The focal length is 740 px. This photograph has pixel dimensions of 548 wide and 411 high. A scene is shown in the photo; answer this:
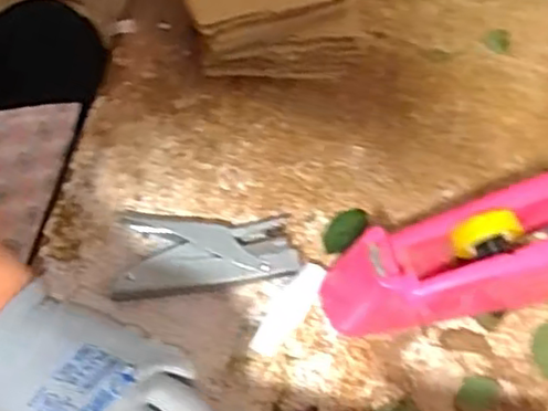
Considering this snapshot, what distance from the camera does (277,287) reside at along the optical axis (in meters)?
0.623

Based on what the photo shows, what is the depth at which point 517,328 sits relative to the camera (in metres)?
0.637

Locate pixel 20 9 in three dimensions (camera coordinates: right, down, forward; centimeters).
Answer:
(-23.4, -18.0, 67.8)

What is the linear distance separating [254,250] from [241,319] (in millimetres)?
58

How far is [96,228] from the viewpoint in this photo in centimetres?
62.8

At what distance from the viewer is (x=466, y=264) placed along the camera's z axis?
57.4 centimetres

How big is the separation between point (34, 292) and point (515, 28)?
0.564m

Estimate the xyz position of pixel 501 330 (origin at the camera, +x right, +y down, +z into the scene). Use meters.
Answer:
(0.188, 0.105, 0.634)

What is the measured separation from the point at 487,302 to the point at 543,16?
1.039 ft

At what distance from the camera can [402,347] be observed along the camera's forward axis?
0.618 meters

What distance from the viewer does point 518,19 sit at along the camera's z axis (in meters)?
0.762

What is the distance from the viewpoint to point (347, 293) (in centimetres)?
61.7

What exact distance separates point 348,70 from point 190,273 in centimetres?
25.1

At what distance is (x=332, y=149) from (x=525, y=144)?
7.11 inches

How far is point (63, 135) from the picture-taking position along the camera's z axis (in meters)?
0.644

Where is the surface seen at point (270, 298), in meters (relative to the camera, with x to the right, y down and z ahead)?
(-0.004, 0.079, 0.622)

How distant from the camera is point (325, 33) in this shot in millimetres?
685
